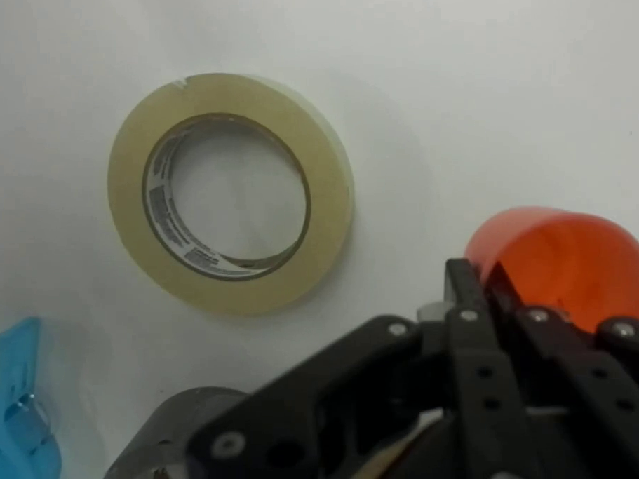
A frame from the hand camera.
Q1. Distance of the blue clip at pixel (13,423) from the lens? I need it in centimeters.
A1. 29.9 centimeters from the camera.

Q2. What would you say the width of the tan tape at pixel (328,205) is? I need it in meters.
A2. About 0.120 meters.

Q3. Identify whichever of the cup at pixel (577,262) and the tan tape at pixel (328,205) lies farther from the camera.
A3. Looks like the tan tape.

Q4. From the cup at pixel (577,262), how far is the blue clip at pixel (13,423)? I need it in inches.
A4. It's about 12.6 inches.

